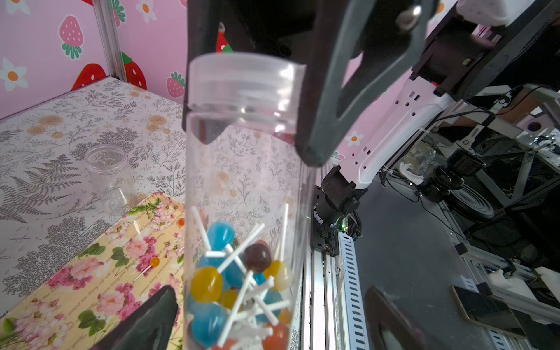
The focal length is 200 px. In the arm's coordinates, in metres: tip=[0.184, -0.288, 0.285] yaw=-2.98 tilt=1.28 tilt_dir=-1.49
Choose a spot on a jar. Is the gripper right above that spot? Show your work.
Jar: at (249, 181)
Where the gripper would land: below the picture
Offset right in the picture ≈ -0.022 m
Offset up in the picture ≈ 0.021 m
Picture right, in the arm's axes = (cos(yaw), sin(yaw)) = (cos(-2.98), sin(-2.98)) = (-0.987, -0.161)
Picture up, in the arm's axes = (-sin(yaw), cos(yaw)) = (0.161, -0.987)
Move = offset right · picture right + offset up · picture up = -0.022 · (-0.987, -0.161) + 0.021 · (0.161, -0.987) = (0.025, -0.017) m
Target = tip + move = (0.184, -0.288) + (0.025, -0.017) = (0.209, -0.305) m
Distance to move = √(0.025² + (-0.017)²) = 0.030 m
Lined up (within 0.02 m)? 0.030 ≥ 0.02, so no
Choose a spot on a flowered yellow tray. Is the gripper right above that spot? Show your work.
Flowered yellow tray: at (92, 294)
Where the gripper would land: below the picture
Offset right in the picture ≈ -0.200 m
Offset up in the picture ≈ 0.063 m
Picture right, in the arm's axes = (cos(yaw), sin(yaw)) = (cos(-2.98), sin(-2.98)) = (-0.987, -0.161)
Picture up, in the arm's axes = (-sin(yaw), cos(yaw)) = (0.161, -0.987)
Move = offset right · picture right + offset up · picture up = -0.200 · (-0.987, -0.161) + 0.063 · (0.161, -0.987) = (0.208, -0.030) m
Target = tip + move = (0.184, -0.288) + (0.208, -0.030) = (0.392, -0.318) m
Distance to move = √(0.208² + (-0.030)²) = 0.210 m
Lined up (within 0.02 m)? 0.210 ≥ 0.02, so no
